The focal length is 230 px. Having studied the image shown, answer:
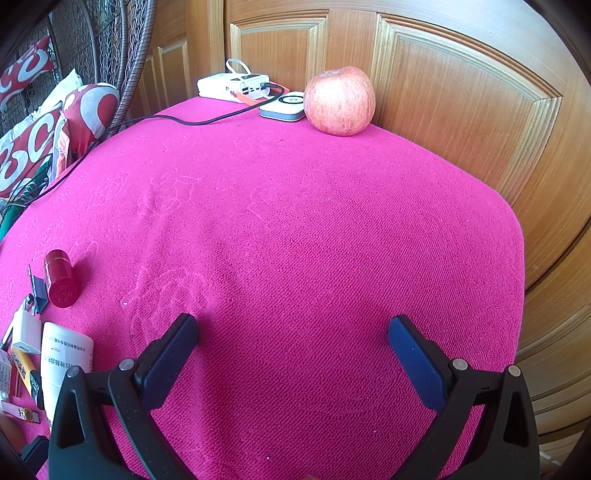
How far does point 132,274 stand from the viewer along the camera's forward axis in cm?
12.8

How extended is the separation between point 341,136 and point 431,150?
12.6cm

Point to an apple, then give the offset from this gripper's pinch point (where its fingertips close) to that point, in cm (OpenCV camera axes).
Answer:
[340, 102], offset (4.6, -18.5, 6.2)

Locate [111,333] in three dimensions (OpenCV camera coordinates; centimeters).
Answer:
(-11.4, 5.3, 10.2)

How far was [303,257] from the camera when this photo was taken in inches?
5.46

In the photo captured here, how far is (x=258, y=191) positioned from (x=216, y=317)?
103 millimetres

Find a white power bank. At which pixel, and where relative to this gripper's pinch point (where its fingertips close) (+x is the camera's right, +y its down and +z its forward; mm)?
(233, 87), offset (-100, -303, 167)

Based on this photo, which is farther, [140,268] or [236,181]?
[236,181]

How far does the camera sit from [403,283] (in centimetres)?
12.7

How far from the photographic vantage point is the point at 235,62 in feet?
1.146

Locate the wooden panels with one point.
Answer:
(462, 111)

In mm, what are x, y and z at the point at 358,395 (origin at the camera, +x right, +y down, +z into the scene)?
(32, 71, 91)

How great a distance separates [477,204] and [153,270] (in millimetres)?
292

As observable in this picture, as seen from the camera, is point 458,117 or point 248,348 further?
point 458,117

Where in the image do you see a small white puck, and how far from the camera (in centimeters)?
(284,107), 25.6 centimeters

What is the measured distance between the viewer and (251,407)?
88 millimetres

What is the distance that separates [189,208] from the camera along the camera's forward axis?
0.165 metres

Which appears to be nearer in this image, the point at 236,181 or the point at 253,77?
the point at 236,181

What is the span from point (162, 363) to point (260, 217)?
0.377ft

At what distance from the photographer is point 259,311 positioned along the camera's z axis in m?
0.118

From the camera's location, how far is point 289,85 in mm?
319
